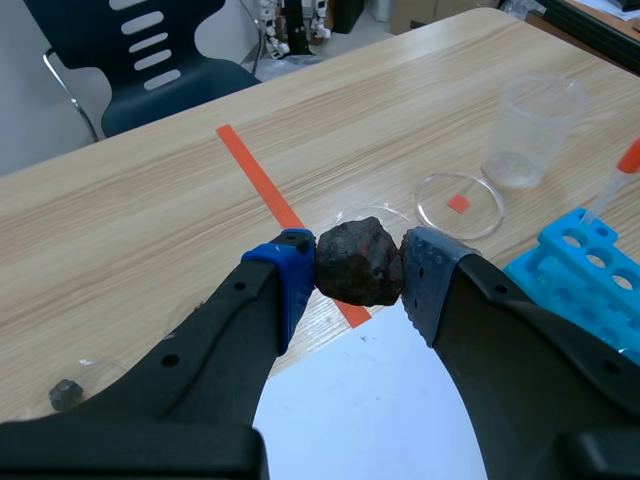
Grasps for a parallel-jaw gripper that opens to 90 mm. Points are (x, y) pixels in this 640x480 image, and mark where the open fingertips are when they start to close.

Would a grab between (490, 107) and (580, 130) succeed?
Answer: Yes

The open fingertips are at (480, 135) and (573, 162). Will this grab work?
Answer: No

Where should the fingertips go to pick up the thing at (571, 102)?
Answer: [[489, 107], [580, 134]]

